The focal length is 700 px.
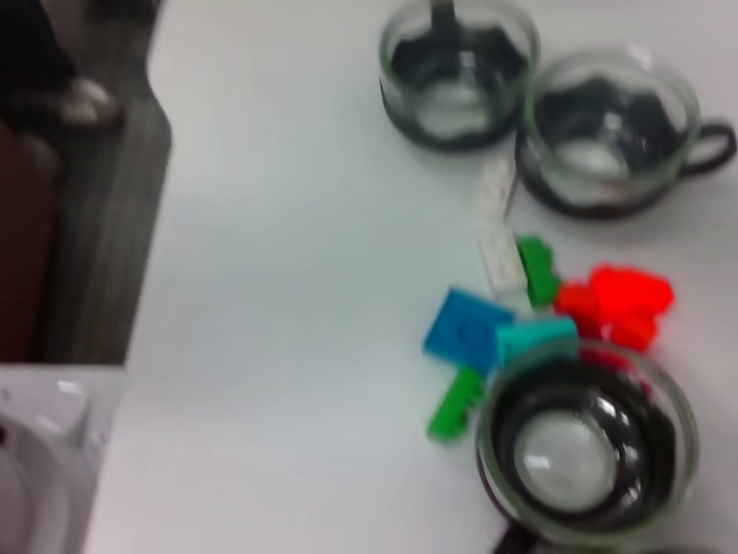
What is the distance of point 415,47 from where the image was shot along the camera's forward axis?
0.363m

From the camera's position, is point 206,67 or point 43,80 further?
point 43,80

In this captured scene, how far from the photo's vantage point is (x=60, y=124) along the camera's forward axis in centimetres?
139.3

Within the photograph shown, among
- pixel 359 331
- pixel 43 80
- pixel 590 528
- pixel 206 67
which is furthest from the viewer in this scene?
pixel 43 80

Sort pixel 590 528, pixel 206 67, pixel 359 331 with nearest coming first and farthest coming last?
pixel 590 528, pixel 359 331, pixel 206 67

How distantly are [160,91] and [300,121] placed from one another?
0.086 meters

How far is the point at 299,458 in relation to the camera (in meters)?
0.300

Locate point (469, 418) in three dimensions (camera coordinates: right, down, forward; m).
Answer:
(0.040, 0.060, 0.303)

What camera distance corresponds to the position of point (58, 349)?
1.215 metres

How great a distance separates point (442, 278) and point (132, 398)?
15.3 cm

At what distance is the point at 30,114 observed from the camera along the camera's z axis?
1394 mm

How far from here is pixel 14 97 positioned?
53.81 inches

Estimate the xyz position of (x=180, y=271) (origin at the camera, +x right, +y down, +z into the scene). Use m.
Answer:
(-0.097, -0.004, 0.345)

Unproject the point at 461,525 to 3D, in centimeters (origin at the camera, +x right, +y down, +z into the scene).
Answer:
(3.4, 9.9, 28.4)

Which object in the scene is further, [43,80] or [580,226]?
[43,80]

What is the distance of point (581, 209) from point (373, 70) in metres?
0.149

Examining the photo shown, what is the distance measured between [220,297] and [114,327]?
971mm

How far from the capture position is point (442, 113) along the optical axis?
1.077 feet

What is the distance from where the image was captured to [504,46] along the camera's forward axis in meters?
0.357

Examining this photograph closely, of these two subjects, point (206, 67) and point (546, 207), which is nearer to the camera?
point (546, 207)

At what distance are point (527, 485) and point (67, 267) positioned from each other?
3.866ft

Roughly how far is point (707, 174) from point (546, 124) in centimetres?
8.4

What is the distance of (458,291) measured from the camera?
1.040ft
